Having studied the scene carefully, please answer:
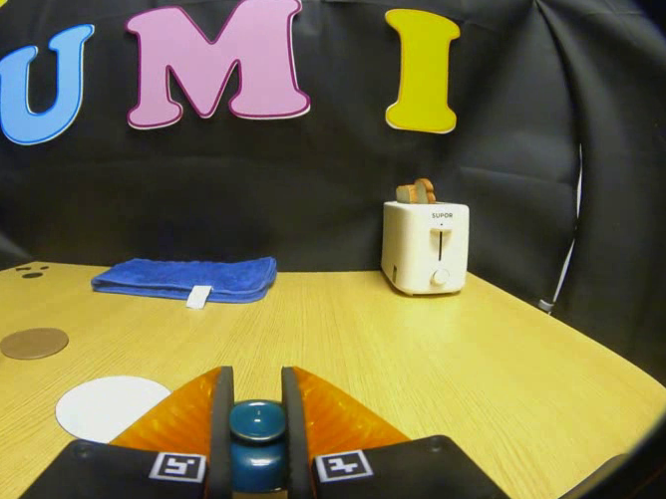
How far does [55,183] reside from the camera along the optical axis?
56.5 cm

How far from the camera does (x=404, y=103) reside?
61.1 cm

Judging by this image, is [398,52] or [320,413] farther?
[398,52]

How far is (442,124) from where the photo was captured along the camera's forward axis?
639 millimetres

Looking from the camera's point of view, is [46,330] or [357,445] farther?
[46,330]

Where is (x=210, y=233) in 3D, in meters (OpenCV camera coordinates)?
(-0.279, -0.041, 0.695)

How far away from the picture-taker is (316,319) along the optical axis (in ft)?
1.558

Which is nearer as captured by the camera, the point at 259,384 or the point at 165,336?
the point at 259,384

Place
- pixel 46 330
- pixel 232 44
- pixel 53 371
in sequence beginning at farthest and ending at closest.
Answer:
pixel 232 44
pixel 46 330
pixel 53 371

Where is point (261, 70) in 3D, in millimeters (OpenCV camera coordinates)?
(-125, -420, 551)

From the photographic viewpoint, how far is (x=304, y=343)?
38.7 cm

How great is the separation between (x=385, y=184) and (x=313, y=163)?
16.9cm

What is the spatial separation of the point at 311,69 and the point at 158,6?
16.11 inches

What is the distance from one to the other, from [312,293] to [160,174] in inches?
17.55

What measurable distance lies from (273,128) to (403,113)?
11.16 inches

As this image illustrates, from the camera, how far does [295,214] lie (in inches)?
27.76

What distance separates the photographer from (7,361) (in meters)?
0.200

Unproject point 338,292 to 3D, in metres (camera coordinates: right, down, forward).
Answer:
(0.013, 0.094, 0.619)

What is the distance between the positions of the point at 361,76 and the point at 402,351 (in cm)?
58.5

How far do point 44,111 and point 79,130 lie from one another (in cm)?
13.9

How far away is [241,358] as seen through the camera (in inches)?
13.19

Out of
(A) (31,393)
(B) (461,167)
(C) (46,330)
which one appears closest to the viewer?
(A) (31,393)

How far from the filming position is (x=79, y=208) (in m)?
0.609
